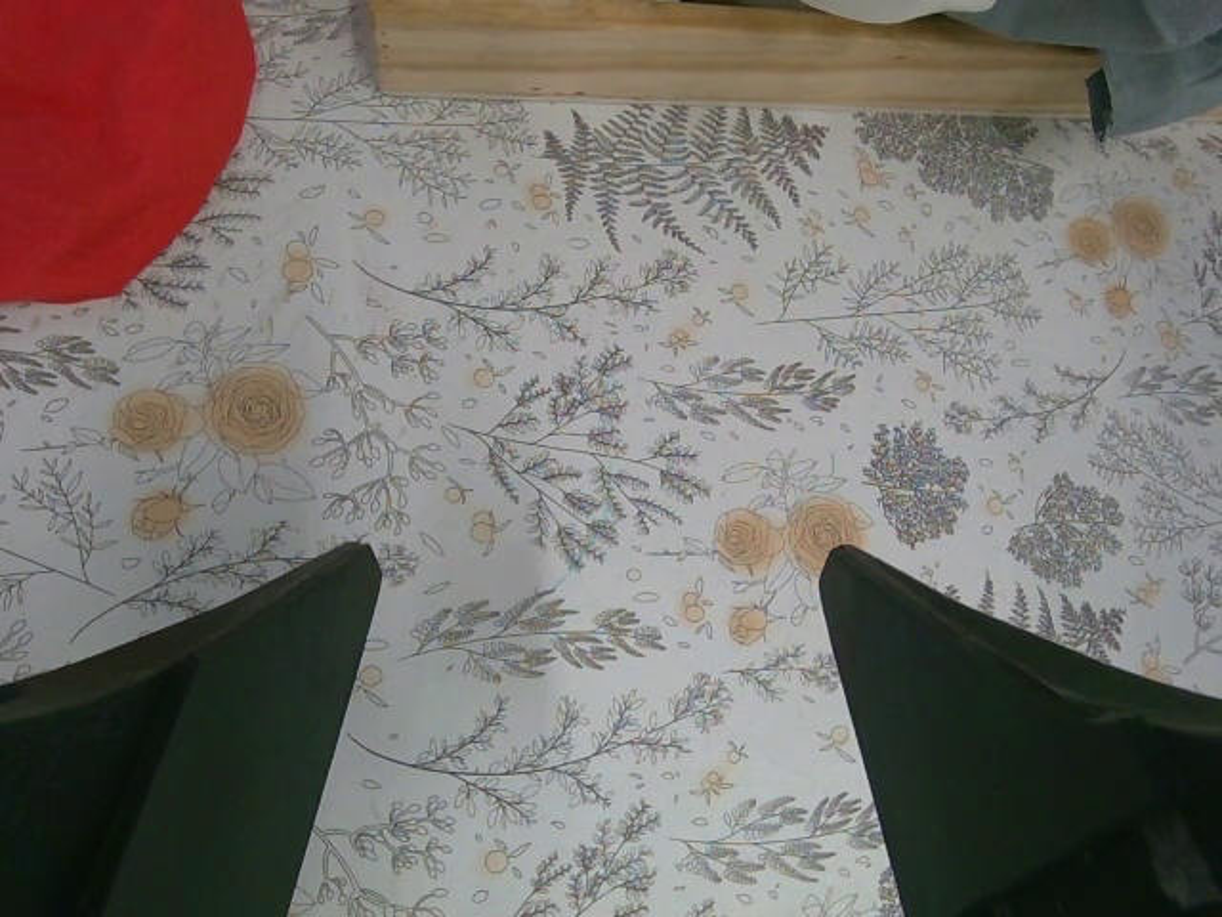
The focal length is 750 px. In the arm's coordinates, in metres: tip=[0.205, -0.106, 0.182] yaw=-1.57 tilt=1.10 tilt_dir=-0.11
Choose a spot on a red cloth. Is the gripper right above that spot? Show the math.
Red cloth: pixel (125, 94)
Spot straight below the gripper: (519, 596)
Error right in the picture: about -0.168 m
Error up in the picture: about 0.195 m
Picture right, in the arm's axes = (cos(yaw), sin(yaw)) = (cos(-1.57), sin(-1.57)) = (0.001, -1.000)
Picture up, in the arm's axes = (-sin(yaw), cos(yaw)) = (1.000, 0.001)
Move = error right * picture right + error up * picture up = -0.168 * (0.001, -1.000) + 0.195 * (1.000, 0.001) = (0.195, 0.168) m
New position = tip + move = (0.205, -0.106) + (0.195, 0.168) = (0.400, 0.062) m
Length of the move = sqrt(0.195^2 + 0.168^2) = 0.257 m
Lined up (within 0.02 m)? 0.257 >= 0.02, so no
